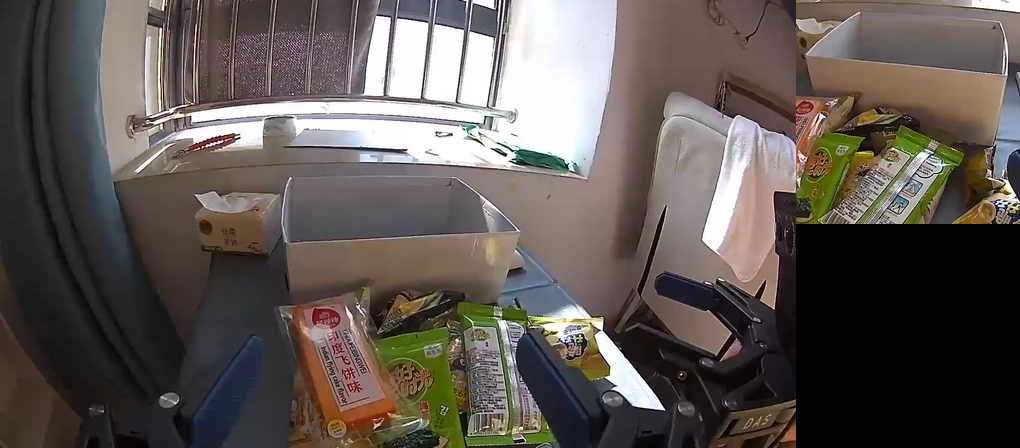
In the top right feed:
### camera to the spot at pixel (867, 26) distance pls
Approx. 531 millimeters

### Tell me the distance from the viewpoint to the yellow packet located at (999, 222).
Approx. 233 millimeters

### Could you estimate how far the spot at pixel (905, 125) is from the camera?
Approx. 317 millimeters

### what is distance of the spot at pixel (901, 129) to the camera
Approx. 299 millimeters

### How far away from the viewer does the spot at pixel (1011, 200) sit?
Approx. 243 millimeters

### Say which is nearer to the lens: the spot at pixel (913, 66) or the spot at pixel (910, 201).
The spot at pixel (910, 201)

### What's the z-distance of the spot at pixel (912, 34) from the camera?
Approx. 514 millimeters

